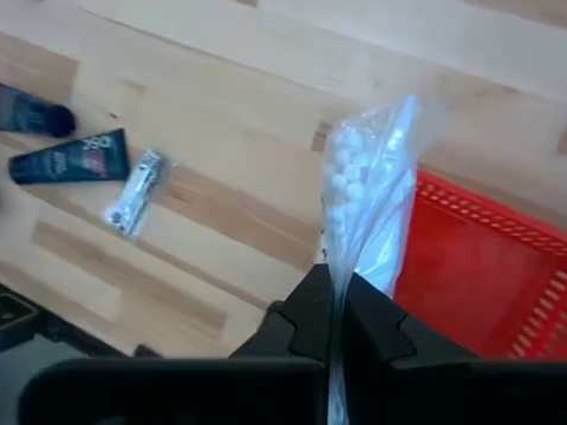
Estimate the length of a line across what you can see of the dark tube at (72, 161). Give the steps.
Real size ≈ 10.4 cm
Edge pixels: (10, 171), (127, 153)
Size in the image = √((127 − 10)² + (171 − 153)²) = 118 px
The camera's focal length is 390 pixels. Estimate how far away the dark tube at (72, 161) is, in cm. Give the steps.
Depth = focal length × real size ÷ size in the image = 390 × 10.4 ÷ 118 = 34.4 cm
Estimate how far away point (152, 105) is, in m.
0.33
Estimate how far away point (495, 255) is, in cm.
26.2
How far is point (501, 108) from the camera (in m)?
0.26
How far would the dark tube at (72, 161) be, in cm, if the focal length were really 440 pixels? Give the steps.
Depth = focal length × real size ÷ size in the image = 440 × 10.4 ÷ 118 = 38.8 cm
